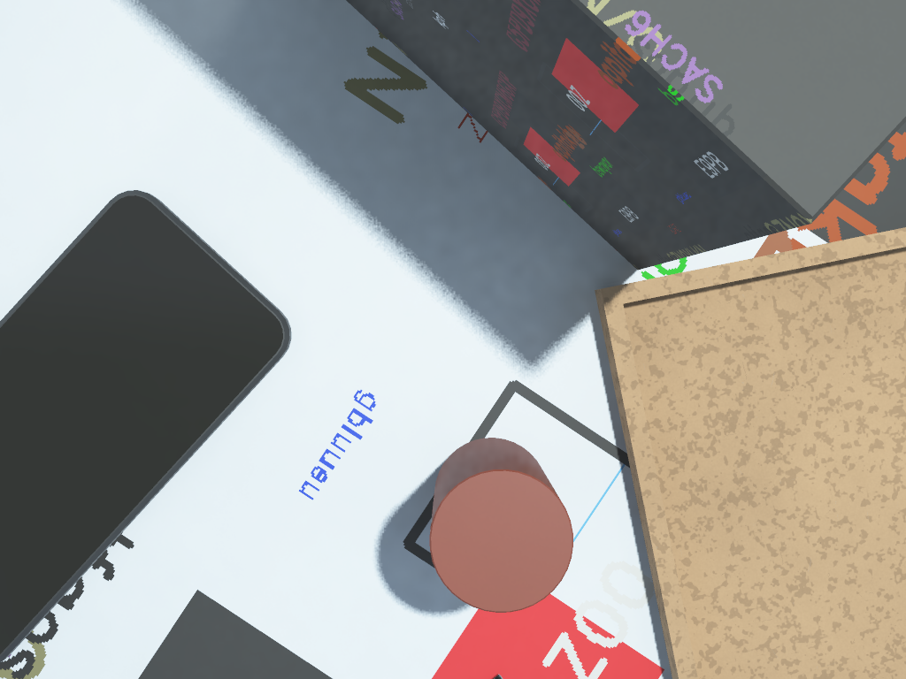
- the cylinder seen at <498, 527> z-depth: 33.1 centimeters.
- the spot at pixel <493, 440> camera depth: 40.9 centimeters.
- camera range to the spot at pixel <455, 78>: 37.8 centimeters.
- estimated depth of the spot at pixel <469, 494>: 33.1 centimeters.
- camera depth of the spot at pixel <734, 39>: 21.4 centimeters.
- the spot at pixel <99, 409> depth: 41.2 centimeters.
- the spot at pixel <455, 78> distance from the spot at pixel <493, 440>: 11.8 centimeters.
